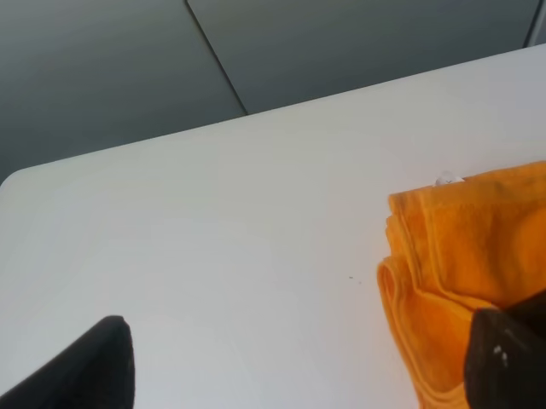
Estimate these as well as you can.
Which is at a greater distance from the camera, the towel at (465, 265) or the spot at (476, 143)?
The spot at (476, 143).
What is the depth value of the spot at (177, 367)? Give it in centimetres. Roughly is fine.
About 45 cm.
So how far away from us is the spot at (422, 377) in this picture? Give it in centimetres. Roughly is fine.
About 36 cm.
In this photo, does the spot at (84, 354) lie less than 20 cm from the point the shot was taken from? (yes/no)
Yes.
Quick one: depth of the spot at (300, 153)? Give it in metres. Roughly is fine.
About 0.49 m.
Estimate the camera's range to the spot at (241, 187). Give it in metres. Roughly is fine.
About 0.49 m.
